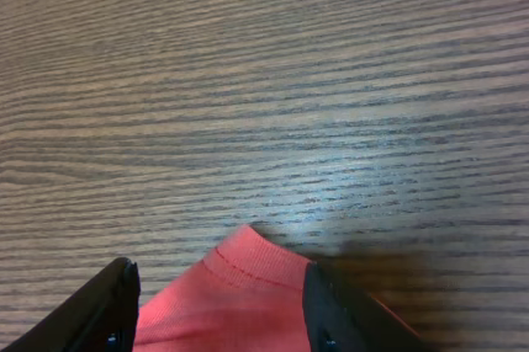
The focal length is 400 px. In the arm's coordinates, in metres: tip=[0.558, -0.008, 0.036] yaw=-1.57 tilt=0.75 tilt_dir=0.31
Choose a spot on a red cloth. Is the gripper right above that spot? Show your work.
Red cloth: pixel (225, 313)
Where the gripper would land: (251, 272)
Error right in the image ≈ -0.009 m
Error up in the image ≈ -0.013 m
Image right, in the arm's axes = (cos(yaw), sin(yaw)) = (cos(-1.57), sin(-1.57)) = (0.001, -1.000)
Image up, in the arm's axes = (-sin(yaw), cos(yaw)) = (1.000, 0.001)
Move = error right × image right + error up × image up = -0.009 × (0.001, -1.000) + (-0.013) × (1.000, 0.001) = (-0.013, 0.009) m
New position = tip + move = (0.558, -0.008) + (-0.013, 0.009) = (0.545, 0.001) m
Distance to move = √((-0.013)² + 0.009²) = 0.016 m
Lined up (within 0.02 m)? 0.016 < 0.02, so yes
